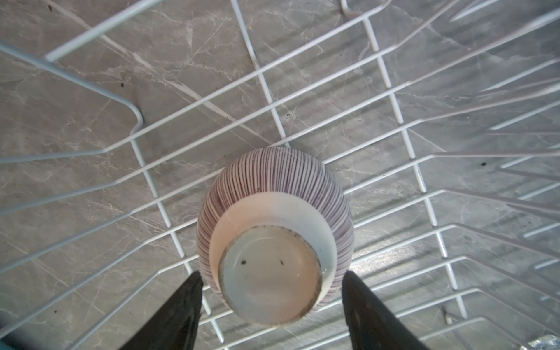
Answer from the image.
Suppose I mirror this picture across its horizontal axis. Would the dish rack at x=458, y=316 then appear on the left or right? right
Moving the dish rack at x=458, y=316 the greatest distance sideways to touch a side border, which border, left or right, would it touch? left
